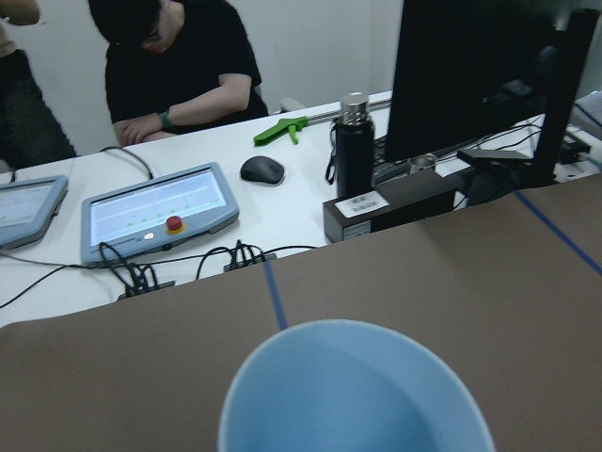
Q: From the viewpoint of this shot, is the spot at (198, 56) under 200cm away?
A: Yes
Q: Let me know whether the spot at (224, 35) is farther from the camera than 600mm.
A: Yes
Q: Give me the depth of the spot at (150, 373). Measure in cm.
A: ~48.8cm
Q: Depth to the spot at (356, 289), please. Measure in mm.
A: ~554mm
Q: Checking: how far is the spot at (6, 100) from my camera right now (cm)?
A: ~123.1cm
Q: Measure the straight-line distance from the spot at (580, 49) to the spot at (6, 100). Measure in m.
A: ~1.389m
